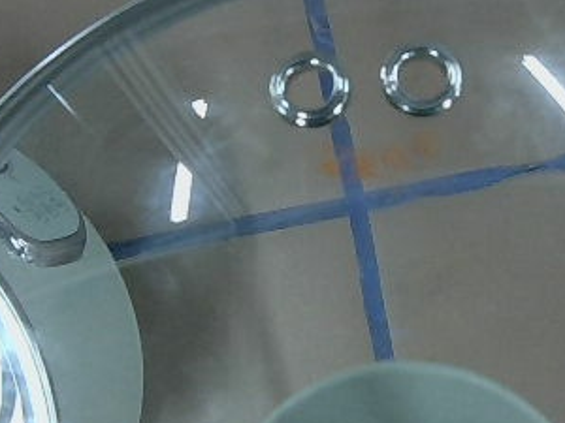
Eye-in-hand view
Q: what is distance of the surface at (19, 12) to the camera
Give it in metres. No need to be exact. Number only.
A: 0.45
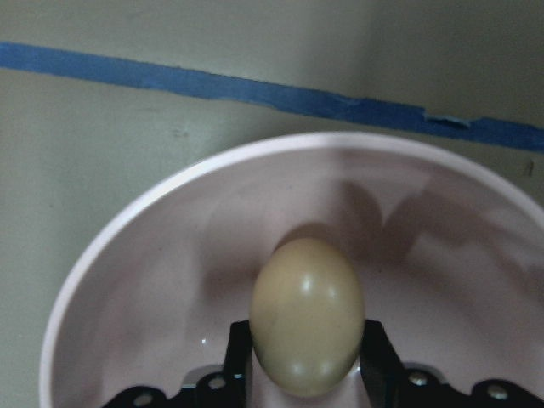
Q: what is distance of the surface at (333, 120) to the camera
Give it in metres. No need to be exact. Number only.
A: 0.15
